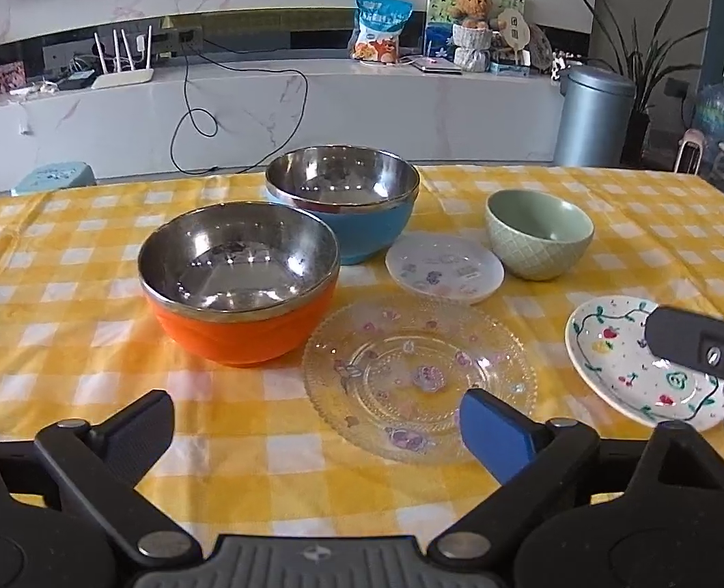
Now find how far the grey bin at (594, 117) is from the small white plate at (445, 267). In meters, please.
1.40 m
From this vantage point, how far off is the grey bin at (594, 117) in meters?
1.51 m
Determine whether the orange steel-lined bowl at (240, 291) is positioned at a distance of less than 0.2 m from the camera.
No
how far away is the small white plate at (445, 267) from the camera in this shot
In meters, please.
0.43 m
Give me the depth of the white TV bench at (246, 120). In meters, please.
1.49 m
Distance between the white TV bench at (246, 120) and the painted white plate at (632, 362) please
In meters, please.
1.41 m
